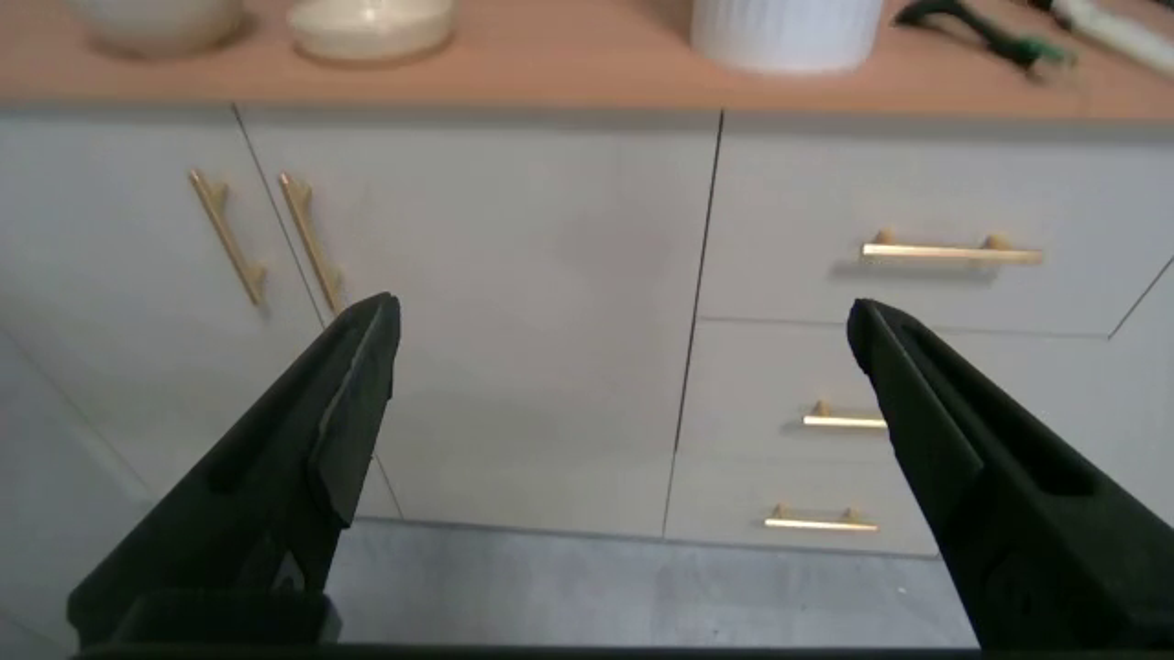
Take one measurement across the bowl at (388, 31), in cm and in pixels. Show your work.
Physical size ≈ 11.8 cm
Endpoints: (292, 31), (452, 31)
Size in the image = 452 - 292 = 160 px
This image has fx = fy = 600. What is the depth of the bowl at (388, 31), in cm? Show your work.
Depth = focal length × physical size / size in the image = 600 × 11.8 / 160 = 44.2 cm
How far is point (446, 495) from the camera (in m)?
0.844
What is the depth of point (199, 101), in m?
0.445
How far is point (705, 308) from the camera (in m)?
0.574
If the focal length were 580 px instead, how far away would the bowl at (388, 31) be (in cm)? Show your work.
Depth = focal length × physical size / size in the image = 580 × 11.8 / 160 = 42.8 cm
